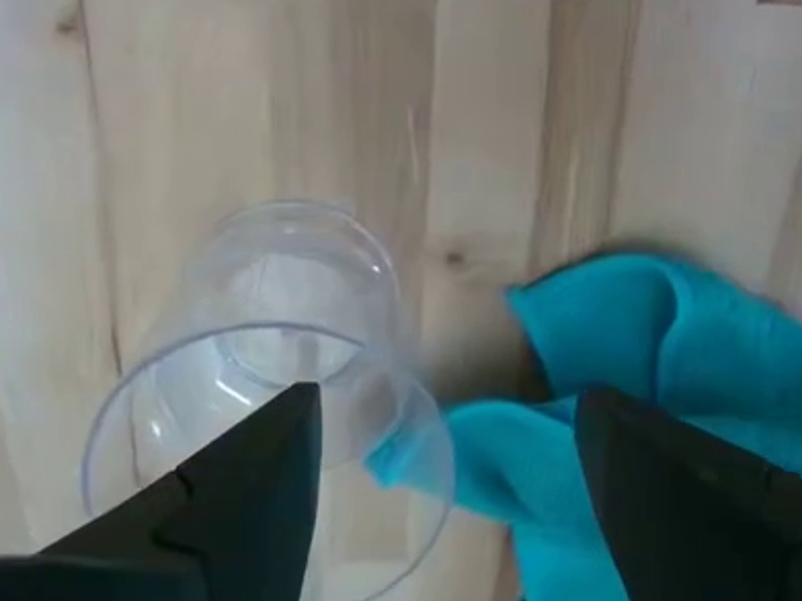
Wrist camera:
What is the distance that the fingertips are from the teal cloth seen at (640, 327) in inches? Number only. 4.7
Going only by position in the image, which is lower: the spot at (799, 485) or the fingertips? the spot at (799, 485)
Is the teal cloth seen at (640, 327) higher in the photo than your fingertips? yes
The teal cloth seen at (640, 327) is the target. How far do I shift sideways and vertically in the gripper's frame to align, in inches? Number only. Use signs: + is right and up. 2.5, -1.0
